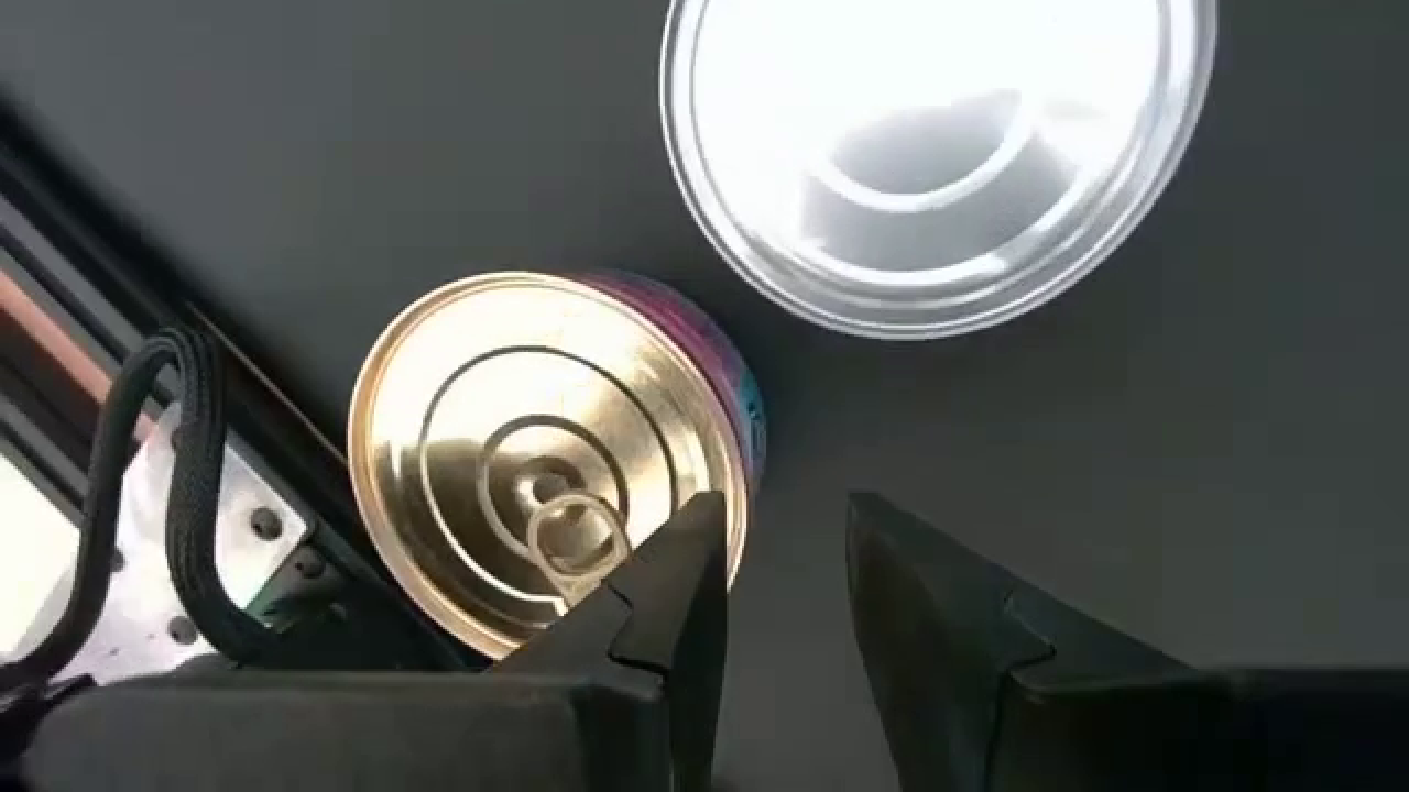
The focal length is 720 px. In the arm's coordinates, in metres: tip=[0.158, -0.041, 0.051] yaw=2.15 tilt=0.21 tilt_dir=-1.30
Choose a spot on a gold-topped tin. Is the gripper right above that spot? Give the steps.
Gold-topped tin: at (551, 460)
Spot straight below the gripper: (804, 418)
Error right in the image ≈ -0.042 m
Error up in the image ≈ 0.003 m
Image right, in the arm's axes = (cos(yaw), sin(yaw)) = (cos(2.15), sin(2.15)) = (-0.547, 0.837)
Image up, in the arm's axes = (-sin(yaw), cos(yaw)) = (-0.837, -0.547)
Move = error right * image right + error up * image up = -0.042 * (-0.547, 0.837) + 0.003 * (-0.837, -0.547) = (0.020, -0.037) m
Target = tip + move = (0.158, -0.041) + (0.020, -0.037) = (0.178, -0.078) m
Distance to move = sqrt(0.020^2 + (-0.037)^2) = 0.042 m
Lined up (within 0.02 m)? 0.042 >= 0.02, so no
